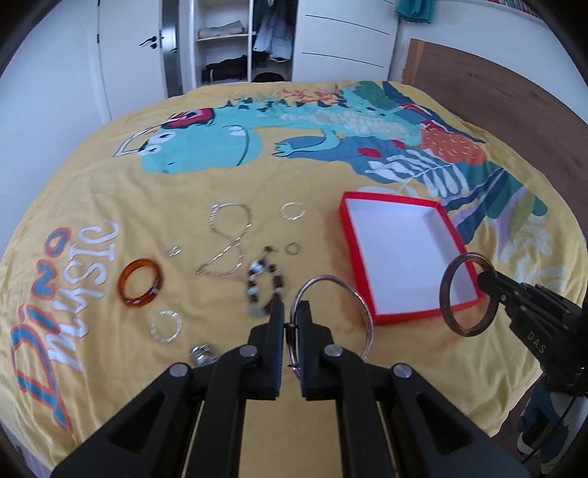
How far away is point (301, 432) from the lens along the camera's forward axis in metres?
0.169

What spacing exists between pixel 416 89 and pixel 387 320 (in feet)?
3.724

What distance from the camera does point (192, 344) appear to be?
0.722 feet

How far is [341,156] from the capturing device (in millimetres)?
481

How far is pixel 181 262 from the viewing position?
289mm

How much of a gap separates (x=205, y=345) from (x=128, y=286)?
0.148 meters

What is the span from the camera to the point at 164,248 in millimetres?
301

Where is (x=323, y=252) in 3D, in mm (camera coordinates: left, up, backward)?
(-46, -6, -315)

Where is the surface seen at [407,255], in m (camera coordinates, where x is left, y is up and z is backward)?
(-0.183, -0.012, -0.323)

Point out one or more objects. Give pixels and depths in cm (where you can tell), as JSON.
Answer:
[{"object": "thin silver bangle", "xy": [362, 305]}, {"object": "yellow dinosaur-print bedspread", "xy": [257, 147], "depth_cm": 49.1}, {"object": "open wardrobe", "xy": [228, 48]}, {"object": "watch", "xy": [202, 355], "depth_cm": 21.3}, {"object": "amber bangle", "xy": [140, 283]}, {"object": "wooden headboard", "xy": [496, 85]}]

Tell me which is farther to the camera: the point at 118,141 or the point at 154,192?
the point at 118,141

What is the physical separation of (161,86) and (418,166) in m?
1.813

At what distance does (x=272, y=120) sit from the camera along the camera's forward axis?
60.1 cm

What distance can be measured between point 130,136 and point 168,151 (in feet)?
1.006

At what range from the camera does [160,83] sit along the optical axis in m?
1.159

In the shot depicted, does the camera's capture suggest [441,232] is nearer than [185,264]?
No

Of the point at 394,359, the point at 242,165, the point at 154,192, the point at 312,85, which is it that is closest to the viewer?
the point at 394,359

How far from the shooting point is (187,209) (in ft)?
1.152
